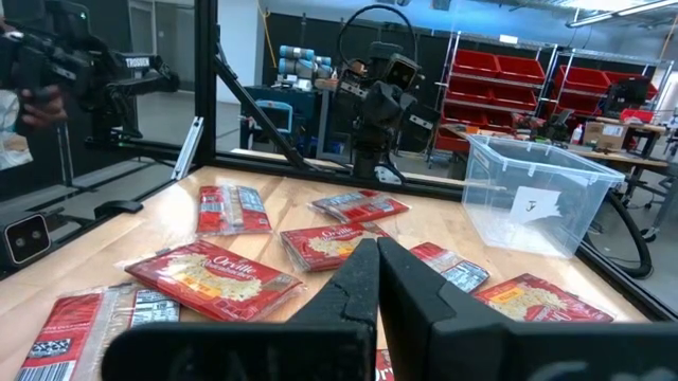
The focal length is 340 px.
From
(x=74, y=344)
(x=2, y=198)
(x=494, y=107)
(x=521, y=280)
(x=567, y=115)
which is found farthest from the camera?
(x=494, y=107)

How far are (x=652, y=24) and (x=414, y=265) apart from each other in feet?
20.424

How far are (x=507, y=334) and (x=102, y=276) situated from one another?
1.412 ft

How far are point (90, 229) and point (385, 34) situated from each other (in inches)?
168.70

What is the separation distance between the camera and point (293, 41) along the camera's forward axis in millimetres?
4550

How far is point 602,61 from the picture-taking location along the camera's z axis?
4414mm

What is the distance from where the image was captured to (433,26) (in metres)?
4.631

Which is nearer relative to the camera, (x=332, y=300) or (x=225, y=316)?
(x=332, y=300)

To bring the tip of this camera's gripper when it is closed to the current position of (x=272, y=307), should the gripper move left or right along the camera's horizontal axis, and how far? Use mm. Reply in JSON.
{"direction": "left", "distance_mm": 76}

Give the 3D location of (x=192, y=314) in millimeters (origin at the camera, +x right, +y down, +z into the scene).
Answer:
(-140, 116, 323)

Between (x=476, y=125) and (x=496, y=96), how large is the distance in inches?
19.23

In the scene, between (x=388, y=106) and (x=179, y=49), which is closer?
(x=388, y=106)

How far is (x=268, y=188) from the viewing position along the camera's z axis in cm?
68.1

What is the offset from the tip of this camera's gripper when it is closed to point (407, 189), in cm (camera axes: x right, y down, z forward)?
(13.7, -2.5, 64.3)

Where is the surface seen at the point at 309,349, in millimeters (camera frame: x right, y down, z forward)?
(-3, 16, 35)

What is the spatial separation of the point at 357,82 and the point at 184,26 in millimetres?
5443

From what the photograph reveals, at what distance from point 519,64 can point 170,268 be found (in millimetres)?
4836

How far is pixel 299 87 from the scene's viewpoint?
8.847 feet

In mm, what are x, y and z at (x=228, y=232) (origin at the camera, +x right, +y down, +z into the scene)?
(-156, 55, 478)

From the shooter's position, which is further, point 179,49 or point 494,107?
point 179,49

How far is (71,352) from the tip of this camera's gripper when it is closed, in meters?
0.278

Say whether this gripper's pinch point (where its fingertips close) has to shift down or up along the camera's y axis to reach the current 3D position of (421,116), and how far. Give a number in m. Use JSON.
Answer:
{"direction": "up", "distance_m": 0.146}

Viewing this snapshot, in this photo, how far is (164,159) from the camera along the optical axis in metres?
0.778

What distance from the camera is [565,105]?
14.088ft

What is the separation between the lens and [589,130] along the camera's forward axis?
321.0 cm

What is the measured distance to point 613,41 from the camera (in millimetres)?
4469

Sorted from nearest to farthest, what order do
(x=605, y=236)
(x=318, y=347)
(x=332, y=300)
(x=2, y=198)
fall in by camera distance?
(x=318, y=347) < (x=332, y=300) < (x=2, y=198) < (x=605, y=236)
